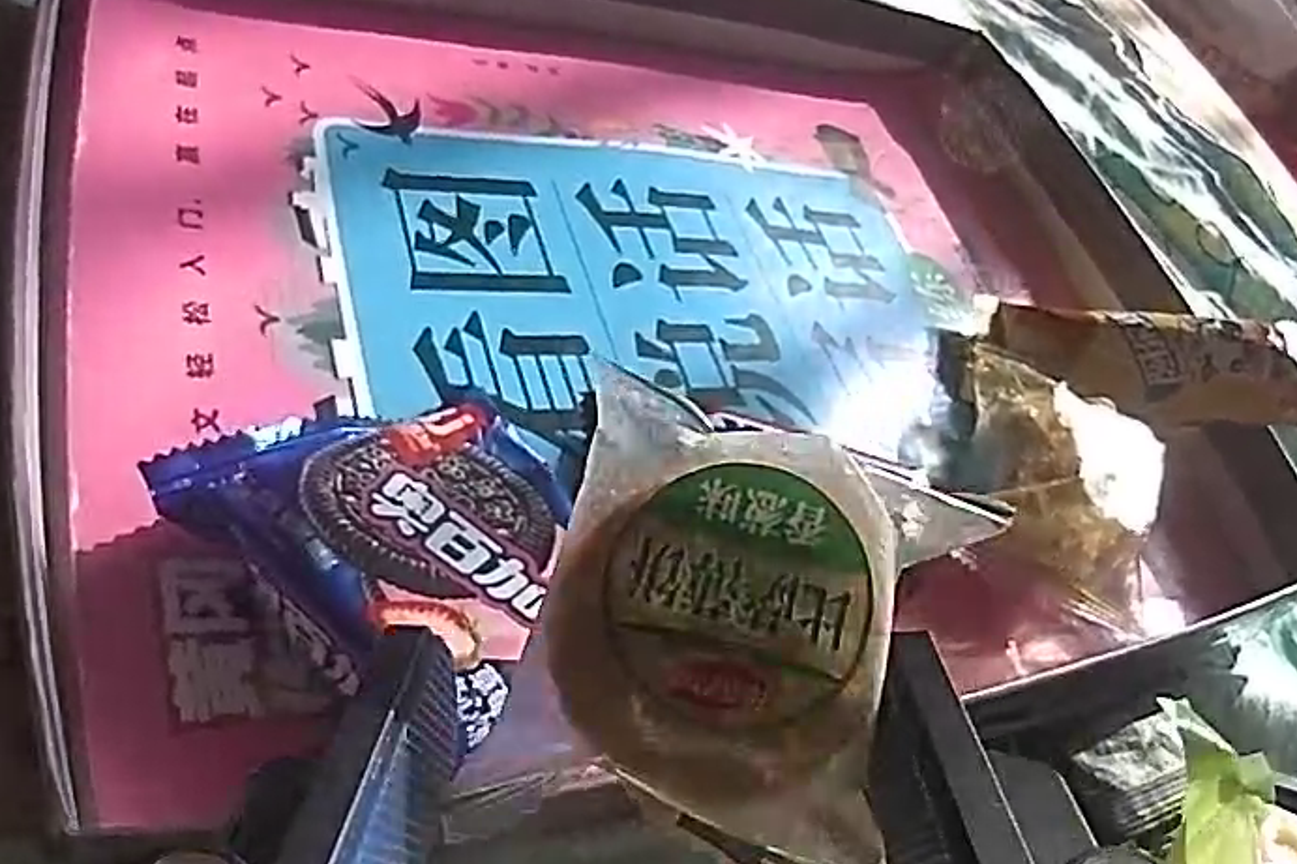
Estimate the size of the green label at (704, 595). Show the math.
Physical span ≈ 2.6 cm
Edge pixels: (606, 595), (872, 595)
Apparent span = 872 - 606 = 266 px
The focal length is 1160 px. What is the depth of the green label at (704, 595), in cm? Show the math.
Depth = focal length × physical span / apparent span = 1160 × 2.6 / 266 = 11.3 cm
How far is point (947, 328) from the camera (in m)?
0.315
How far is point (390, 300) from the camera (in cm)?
23.9
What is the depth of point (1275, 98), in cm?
142.5
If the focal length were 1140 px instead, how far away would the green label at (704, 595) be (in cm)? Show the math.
Depth = focal length × physical span / apparent span = 1140 × 2.6 / 266 = 11.1 cm
